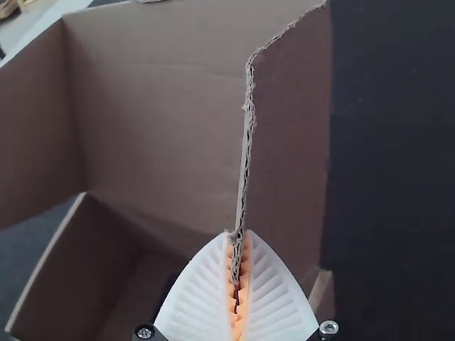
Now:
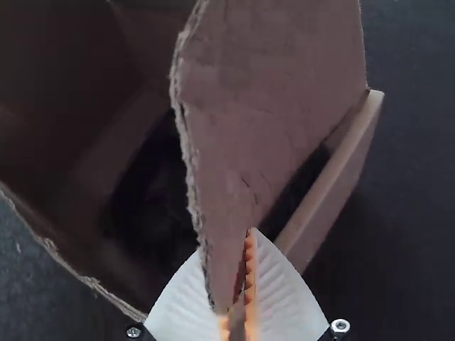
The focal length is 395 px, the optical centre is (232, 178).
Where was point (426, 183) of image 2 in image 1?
[399, 294]
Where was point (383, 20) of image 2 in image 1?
[346, 129]
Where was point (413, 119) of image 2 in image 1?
[383, 235]
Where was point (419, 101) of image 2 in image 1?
[387, 214]
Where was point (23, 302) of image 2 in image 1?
out of view
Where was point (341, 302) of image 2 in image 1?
out of view
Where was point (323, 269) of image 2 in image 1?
out of view
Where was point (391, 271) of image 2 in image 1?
out of view
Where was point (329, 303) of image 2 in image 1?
out of view
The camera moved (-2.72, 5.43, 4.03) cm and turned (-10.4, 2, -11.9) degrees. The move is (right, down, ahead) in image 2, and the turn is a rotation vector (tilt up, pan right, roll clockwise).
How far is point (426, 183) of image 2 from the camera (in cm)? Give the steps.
Match in image 1: (399, 294)
Lens distortion: too large to triangulate
Depth by eye ~ 21.7 cm
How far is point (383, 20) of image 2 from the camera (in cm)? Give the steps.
Match in image 1: (346, 129)
Lens distortion: too large to triangulate
Depth by eye ~ 29.1 cm
